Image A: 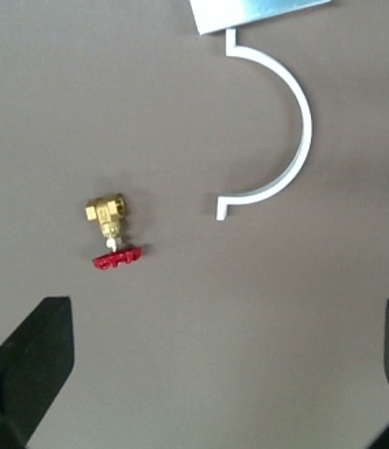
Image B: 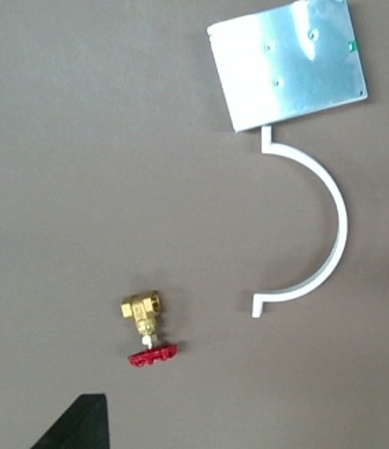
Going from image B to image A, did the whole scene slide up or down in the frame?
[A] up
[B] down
A
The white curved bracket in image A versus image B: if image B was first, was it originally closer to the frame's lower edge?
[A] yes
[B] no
A
